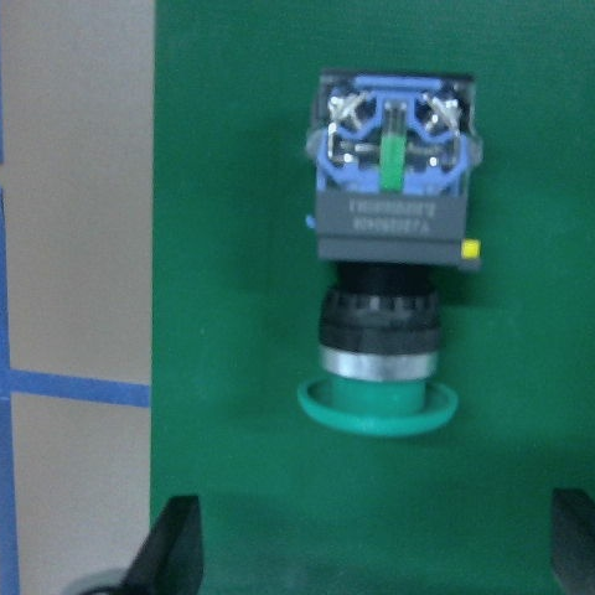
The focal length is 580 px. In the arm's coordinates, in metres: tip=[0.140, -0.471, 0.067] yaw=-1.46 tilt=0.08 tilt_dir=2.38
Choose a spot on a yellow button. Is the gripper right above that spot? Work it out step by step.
Yellow button: pixel (471, 247)
Going straight down, the gripper lands at: (371, 495)
Error right in the picture ≈ 0.025 m
Error up in the picture ≈ 0.072 m
Picture right, in the arm's axes = (cos(yaw), sin(yaw)) = (cos(-1.46), sin(-1.46)) = (0.111, -0.994)
Picture up, in the arm's axes = (-sin(yaw), cos(yaw)) = (0.994, 0.111)
Move = error right × picture right + error up × picture up = 0.025 × (0.111, -0.994) + 0.072 × (0.994, 0.111) = (0.074, -0.017) m
Goal = tip + move = (0.140, -0.471) + (0.074, -0.017) = (0.214, -0.488) m
Length of the move = √(0.074² + (-0.017)²) = 0.076 m
Lined up (within 0.02 m)? 0.076 ≥ 0.02, so no
